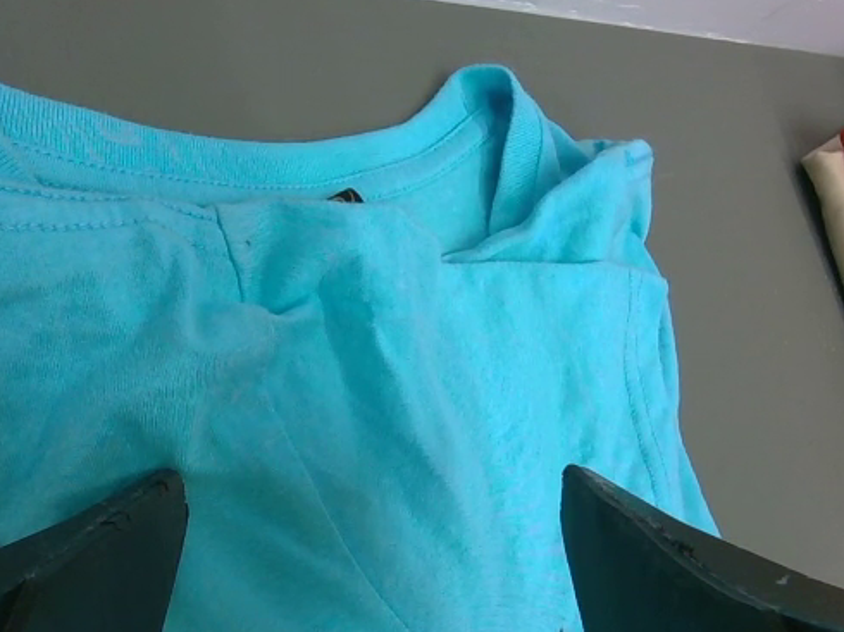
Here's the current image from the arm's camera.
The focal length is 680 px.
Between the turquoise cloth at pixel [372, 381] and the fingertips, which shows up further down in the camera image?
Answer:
the fingertips
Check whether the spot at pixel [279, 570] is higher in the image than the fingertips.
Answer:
no
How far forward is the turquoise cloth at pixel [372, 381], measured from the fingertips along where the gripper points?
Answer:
0.034 m
